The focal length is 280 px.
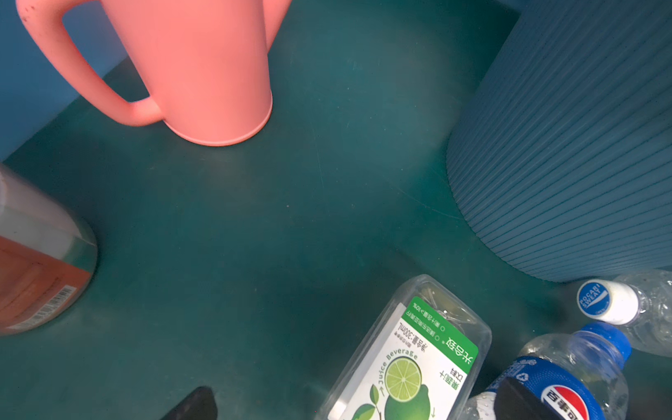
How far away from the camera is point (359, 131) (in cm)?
26.7

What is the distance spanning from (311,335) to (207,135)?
0.16m

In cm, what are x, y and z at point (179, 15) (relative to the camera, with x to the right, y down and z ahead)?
(-7.9, -9.1, 15.4)

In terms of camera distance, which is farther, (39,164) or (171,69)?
(39,164)

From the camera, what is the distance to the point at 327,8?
0.33 meters

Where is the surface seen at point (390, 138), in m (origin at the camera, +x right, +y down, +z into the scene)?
(0.053, -0.063, 0.270)

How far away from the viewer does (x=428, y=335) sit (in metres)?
0.16

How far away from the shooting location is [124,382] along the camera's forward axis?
0.547 feet

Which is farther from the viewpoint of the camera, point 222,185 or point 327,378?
point 222,185

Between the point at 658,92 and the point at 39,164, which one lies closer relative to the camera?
the point at 658,92

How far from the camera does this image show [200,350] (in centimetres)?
17.9

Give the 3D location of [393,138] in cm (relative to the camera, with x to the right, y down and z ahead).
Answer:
(5.6, -6.3, 27.0)

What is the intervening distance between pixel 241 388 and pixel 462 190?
0.22 meters

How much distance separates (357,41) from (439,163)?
0.515 feet

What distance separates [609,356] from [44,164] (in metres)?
0.41

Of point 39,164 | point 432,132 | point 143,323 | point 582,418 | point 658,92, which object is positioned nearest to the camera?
point 658,92

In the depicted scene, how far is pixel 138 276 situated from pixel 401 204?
0.662ft

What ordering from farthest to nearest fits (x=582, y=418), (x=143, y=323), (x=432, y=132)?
(x=432, y=132)
(x=143, y=323)
(x=582, y=418)

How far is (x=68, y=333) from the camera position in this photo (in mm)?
173

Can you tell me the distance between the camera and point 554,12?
0.518 ft

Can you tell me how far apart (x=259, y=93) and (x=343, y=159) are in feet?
0.27

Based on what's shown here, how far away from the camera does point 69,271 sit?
0.17 m

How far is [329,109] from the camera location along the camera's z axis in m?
0.27
